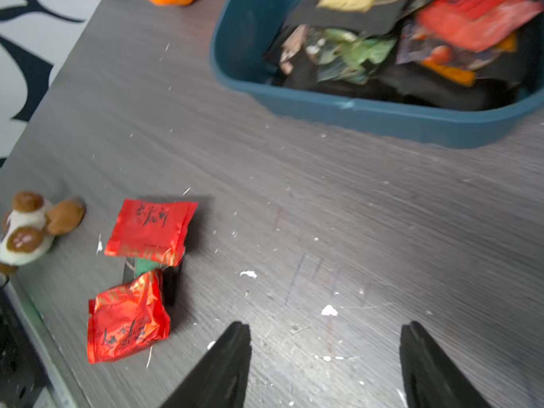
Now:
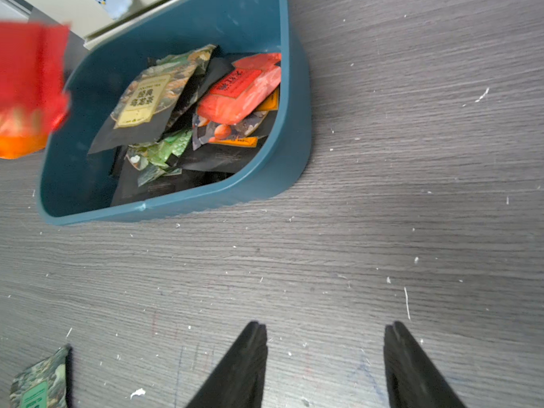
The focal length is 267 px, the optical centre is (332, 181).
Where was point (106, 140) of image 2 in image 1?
[308, 17]
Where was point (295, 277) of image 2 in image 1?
[456, 242]
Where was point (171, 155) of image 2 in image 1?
[367, 59]
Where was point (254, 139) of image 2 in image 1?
[471, 77]
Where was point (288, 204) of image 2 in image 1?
[466, 163]
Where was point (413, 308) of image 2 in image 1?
out of view
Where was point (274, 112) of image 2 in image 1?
[512, 55]
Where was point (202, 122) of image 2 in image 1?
[417, 35]
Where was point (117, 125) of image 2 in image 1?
[322, 3]
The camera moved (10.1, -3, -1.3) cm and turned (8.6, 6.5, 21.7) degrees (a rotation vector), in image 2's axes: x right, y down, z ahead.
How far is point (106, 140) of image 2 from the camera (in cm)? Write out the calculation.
Match in image 1: (308, 17)
Lens distortion: small, but non-square pixels can throw off triangulation
Depth by eye ≈ 20.5 cm
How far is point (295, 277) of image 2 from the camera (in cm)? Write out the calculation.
Match in image 1: (456, 242)
Lens distortion: small, but non-square pixels can throw off triangulation
Depth by eye ≈ 19.2 cm
